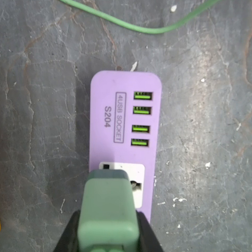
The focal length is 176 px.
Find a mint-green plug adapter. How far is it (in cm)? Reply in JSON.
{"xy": [108, 204], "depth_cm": 8.2}
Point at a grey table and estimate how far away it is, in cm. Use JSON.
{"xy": [241, 95], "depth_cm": 14.6}
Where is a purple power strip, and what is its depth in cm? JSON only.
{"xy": [124, 117], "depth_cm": 12.3}
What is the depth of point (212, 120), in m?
0.151
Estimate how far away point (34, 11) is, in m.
0.142
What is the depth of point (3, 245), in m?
0.183
